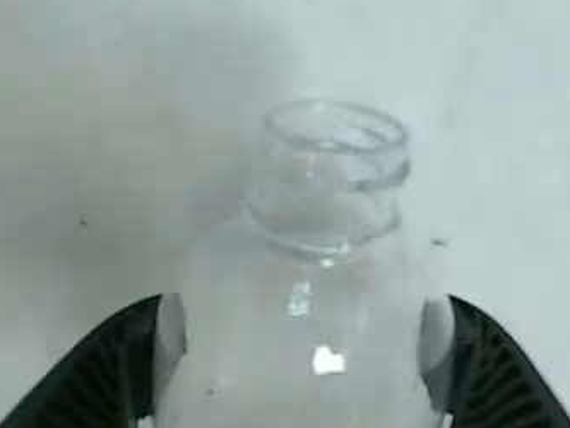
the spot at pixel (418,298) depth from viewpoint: 13.1 cm
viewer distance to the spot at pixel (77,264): 14.0 cm
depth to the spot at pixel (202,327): 12.5 cm
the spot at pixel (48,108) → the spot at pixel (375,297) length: 6.2 cm
